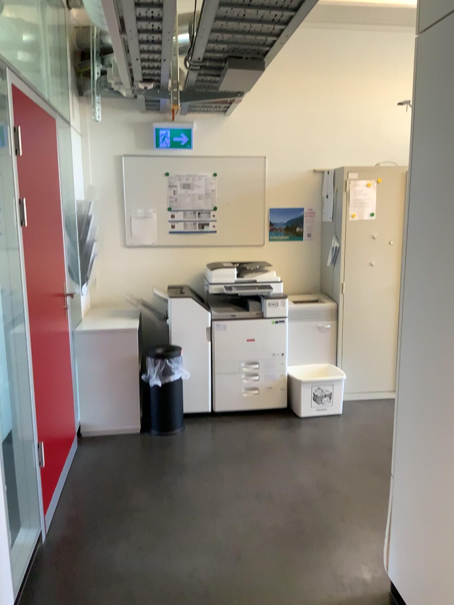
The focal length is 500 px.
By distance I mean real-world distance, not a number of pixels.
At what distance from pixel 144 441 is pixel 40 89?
2.48 m

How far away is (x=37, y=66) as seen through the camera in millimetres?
3307

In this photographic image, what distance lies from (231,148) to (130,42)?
1928 mm

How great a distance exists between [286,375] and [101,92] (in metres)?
2.64

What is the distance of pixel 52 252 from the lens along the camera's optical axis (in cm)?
275

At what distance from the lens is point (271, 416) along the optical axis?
3906 millimetres

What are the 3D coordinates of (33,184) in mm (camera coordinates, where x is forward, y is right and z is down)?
(2383, -915, -529)

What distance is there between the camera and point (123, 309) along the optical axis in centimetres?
404

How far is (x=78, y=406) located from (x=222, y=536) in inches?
60.2

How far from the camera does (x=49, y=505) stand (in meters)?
2.52

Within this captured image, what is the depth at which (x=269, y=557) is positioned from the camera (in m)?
2.30

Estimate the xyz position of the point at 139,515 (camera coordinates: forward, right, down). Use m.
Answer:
(2.62, -0.45, 1.14)

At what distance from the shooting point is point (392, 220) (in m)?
4.05

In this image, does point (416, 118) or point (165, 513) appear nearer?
point (416, 118)

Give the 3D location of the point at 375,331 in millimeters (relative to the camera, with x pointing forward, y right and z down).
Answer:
(4156, 1241, 290)

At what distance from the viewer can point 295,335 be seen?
4051 millimetres

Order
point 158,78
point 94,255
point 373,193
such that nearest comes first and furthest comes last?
point 158,78 < point 373,193 < point 94,255

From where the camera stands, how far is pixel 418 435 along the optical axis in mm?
1778

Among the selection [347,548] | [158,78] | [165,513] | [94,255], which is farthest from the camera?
[94,255]

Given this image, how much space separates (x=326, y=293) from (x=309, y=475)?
1719 millimetres

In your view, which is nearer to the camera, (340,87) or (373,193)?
(373,193)

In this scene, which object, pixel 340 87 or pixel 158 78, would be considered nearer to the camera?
pixel 158 78

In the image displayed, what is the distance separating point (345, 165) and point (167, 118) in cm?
156
